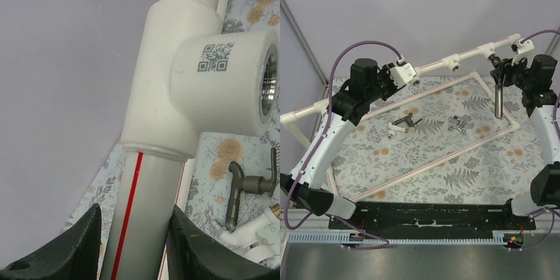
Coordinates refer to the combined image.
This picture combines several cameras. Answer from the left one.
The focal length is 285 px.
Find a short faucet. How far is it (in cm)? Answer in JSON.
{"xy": [250, 190], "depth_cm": 44.5}
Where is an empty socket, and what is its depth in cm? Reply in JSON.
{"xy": [232, 72], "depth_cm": 9.2}
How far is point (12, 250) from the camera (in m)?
0.667
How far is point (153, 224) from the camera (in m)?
0.113
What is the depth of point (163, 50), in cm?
11.0
